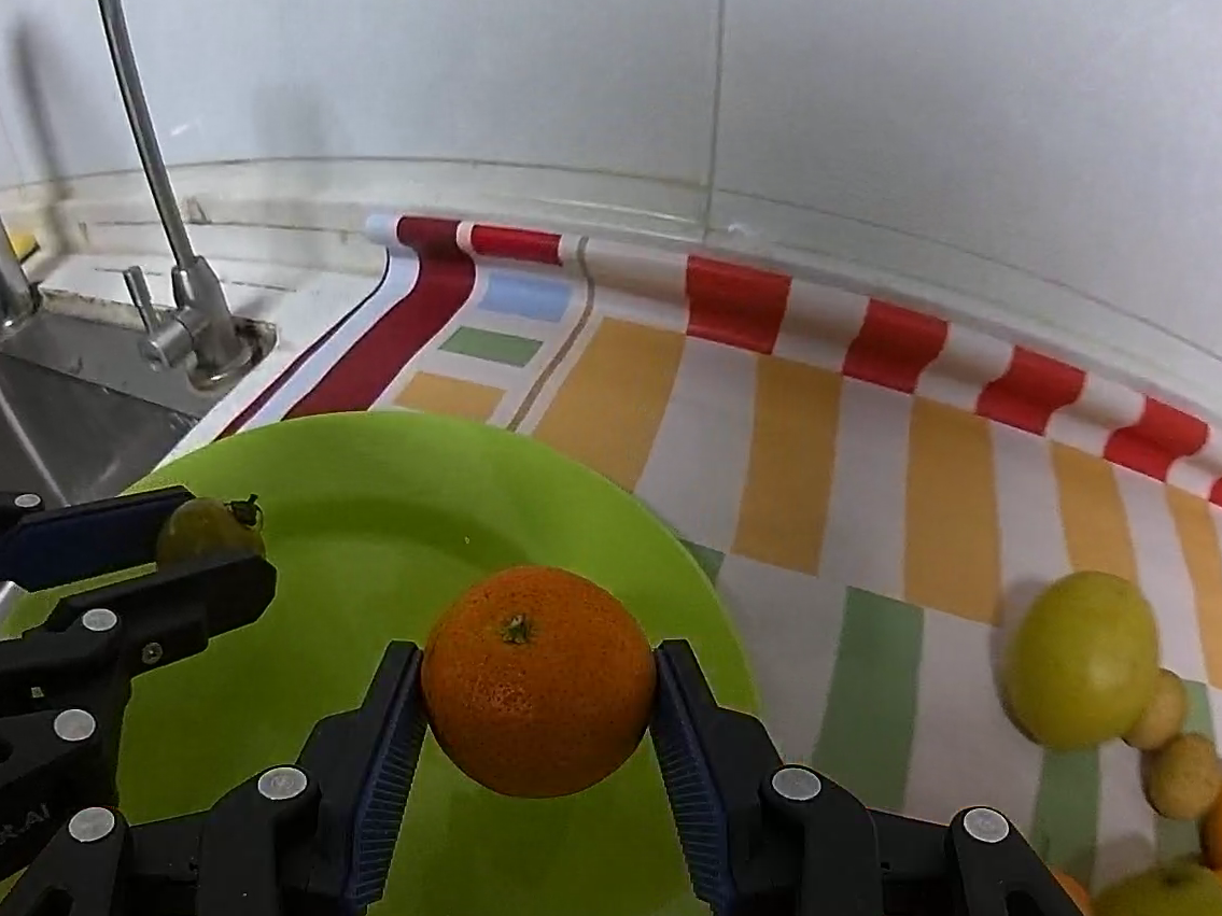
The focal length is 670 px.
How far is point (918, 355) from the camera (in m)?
0.23
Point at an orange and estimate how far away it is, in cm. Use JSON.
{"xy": [536, 673], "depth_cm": 9.9}
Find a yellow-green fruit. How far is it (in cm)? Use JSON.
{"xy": [1080, 663], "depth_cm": 12.2}
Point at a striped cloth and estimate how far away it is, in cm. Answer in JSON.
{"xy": [878, 479], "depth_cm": 21.7}
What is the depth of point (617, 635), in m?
0.11
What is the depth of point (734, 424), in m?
0.24
